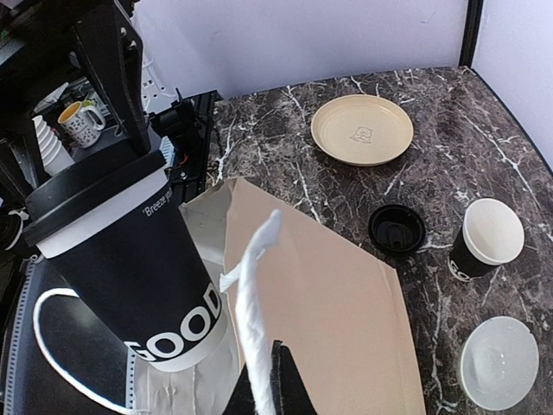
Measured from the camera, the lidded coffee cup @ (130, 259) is 11.7 centimeters away.
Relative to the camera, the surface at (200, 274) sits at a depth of 15.1 centimeters.
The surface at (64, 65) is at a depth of 12.9 centimeters.
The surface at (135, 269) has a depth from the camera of 11.8 centimeters.
